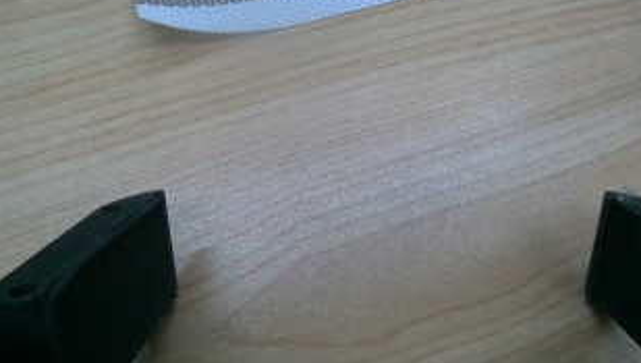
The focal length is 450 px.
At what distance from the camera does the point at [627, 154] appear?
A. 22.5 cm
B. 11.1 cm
B
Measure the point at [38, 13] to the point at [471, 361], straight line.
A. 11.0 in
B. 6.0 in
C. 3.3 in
B
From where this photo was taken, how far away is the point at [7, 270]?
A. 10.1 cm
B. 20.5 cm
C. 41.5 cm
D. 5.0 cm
A
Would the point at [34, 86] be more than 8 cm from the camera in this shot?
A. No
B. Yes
B
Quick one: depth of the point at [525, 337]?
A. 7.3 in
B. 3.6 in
B
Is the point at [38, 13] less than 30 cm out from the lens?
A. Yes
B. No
A
